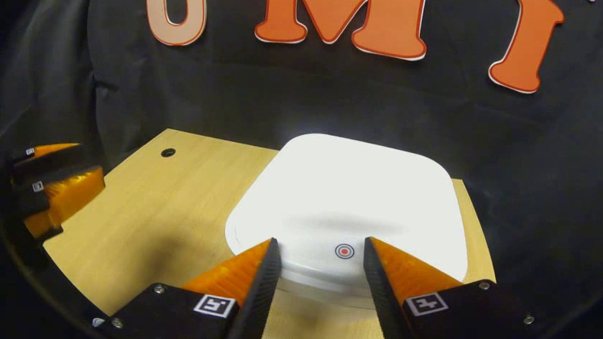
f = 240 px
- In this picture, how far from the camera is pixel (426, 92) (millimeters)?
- About 399 millimeters
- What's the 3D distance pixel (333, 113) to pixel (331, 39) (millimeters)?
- About 199 millimeters
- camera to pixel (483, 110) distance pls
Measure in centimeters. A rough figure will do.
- About 38 centimeters
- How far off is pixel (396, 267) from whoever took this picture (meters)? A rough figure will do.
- About 0.11 meters
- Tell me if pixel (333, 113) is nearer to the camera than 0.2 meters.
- No
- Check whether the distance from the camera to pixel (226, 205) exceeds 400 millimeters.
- Yes
